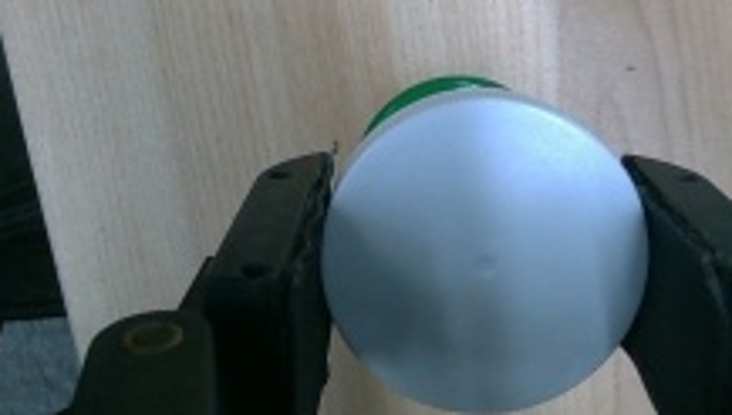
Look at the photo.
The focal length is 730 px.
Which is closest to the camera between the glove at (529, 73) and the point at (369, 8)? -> No glove in view.
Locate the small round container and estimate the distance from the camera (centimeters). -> (480, 251), 8.8 cm
